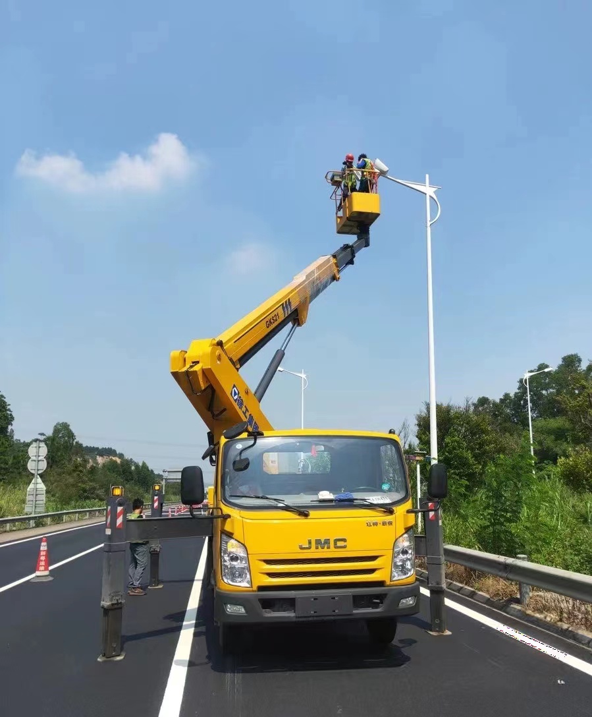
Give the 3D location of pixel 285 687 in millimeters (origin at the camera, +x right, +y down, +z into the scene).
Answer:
(-85, 2665, 5168)

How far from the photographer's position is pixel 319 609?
5.50m

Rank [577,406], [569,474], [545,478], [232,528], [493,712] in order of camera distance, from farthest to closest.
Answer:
1. [577,406]
2. [569,474]
3. [545,478]
4. [232,528]
5. [493,712]

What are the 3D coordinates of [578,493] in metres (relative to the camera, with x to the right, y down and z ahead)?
(7.45, 3.55, 16.81)

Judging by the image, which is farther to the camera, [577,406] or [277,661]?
[577,406]

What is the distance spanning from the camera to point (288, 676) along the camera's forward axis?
5477mm

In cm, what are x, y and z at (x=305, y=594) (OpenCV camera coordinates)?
(8, 203, 551)

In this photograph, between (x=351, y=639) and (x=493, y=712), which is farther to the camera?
(x=351, y=639)

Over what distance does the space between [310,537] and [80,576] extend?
9276 mm

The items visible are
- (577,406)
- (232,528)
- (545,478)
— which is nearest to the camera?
(232,528)

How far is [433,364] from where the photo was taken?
618 inches

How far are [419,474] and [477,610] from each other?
797cm

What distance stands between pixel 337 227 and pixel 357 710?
414 inches

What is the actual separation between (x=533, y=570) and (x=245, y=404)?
481cm

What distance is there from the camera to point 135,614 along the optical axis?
865 centimetres

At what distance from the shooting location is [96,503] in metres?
60.9

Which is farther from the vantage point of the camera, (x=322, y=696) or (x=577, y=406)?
(x=577, y=406)

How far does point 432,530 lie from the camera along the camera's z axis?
714cm

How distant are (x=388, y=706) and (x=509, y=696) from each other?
96 centimetres

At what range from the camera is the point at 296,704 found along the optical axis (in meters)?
4.76

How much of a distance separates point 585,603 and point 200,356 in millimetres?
5770

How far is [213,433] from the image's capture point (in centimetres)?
1006

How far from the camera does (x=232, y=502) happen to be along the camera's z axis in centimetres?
598
